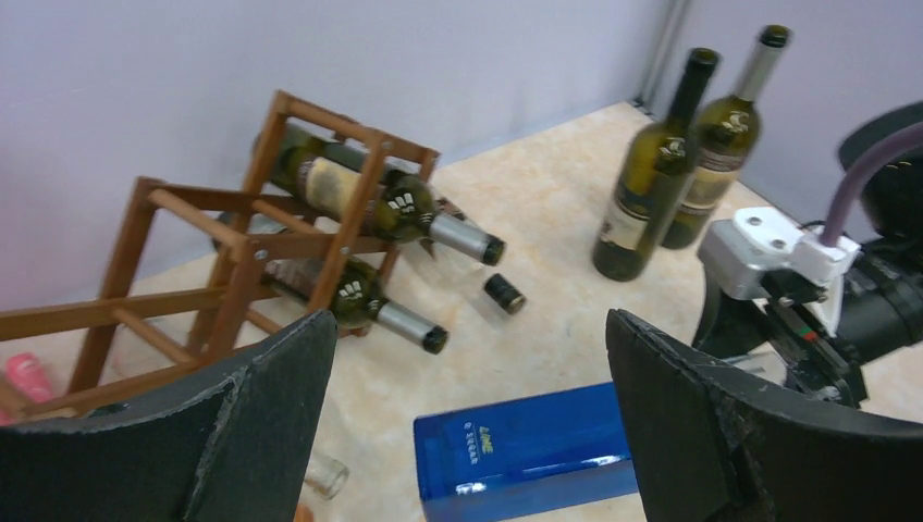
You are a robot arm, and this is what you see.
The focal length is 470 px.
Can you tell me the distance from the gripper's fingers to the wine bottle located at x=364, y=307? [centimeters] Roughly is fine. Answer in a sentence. The wine bottle located at x=364, y=307 is located 35 cm from the end effector's fingertips.
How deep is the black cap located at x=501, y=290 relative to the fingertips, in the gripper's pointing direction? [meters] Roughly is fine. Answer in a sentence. The gripper's remaining advance to be level with the black cap located at x=501, y=290 is 0.25 m.
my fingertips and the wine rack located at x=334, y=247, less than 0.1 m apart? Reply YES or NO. NO
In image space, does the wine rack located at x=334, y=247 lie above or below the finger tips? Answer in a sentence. In the picture, the wine rack located at x=334, y=247 is above the finger tips.
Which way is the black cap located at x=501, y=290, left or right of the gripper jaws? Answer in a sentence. To center on the black cap located at x=501, y=290, the arm must translate right.
